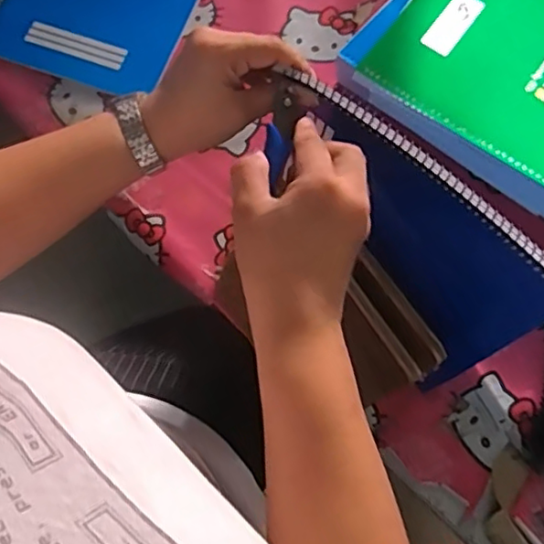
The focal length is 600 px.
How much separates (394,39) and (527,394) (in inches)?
13.49

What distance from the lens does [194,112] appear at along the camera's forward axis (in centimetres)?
40.4

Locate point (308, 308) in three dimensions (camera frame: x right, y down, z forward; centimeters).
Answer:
(2.0, 2.0, 33.7)

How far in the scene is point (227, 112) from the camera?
0.408 m

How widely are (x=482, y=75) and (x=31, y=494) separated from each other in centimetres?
48.3

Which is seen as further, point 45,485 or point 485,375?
point 485,375

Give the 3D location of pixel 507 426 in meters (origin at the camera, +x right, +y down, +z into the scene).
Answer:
(0.210, 0.136, 0.547)

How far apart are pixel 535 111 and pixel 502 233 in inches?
7.81

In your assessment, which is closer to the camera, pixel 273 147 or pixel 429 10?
pixel 273 147

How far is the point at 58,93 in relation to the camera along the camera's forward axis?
62.9 centimetres

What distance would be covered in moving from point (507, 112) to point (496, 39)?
7.3 centimetres

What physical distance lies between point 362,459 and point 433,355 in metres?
0.146

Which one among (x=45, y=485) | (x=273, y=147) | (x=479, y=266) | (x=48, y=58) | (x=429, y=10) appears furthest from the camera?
(x=48, y=58)

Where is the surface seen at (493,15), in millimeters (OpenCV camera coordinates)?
(205, -239, 542)

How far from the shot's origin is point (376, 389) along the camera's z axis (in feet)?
1.724

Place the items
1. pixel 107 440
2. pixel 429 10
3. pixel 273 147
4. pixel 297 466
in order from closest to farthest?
1. pixel 107 440
2. pixel 297 466
3. pixel 273 147
4. pixel 429 10

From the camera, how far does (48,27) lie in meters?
0.641

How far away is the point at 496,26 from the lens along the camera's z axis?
0.540 metres

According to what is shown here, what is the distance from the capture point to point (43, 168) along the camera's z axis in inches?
15.89

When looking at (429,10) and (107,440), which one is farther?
(429,10)

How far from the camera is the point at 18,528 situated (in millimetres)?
218

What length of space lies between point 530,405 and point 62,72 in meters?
0.570

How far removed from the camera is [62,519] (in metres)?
0.231
